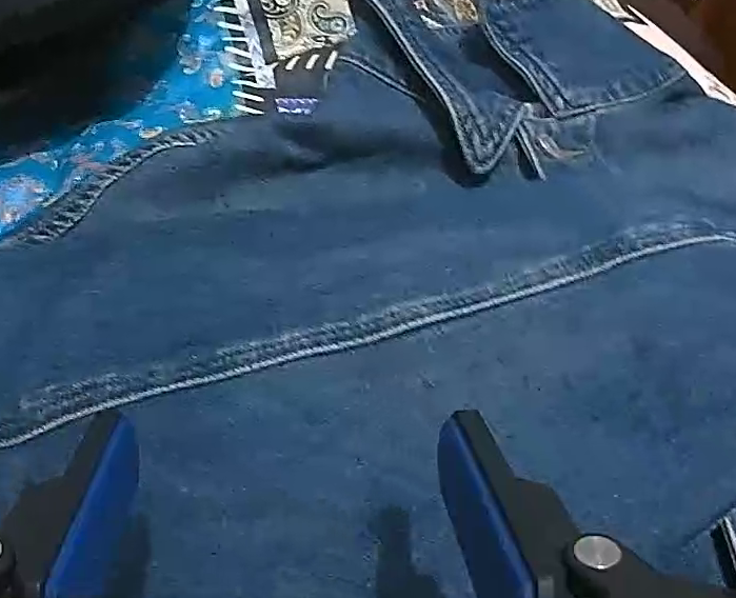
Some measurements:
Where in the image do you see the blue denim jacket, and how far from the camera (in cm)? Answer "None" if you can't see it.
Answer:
394,270, 21.6 cm
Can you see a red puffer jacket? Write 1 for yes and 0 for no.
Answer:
0
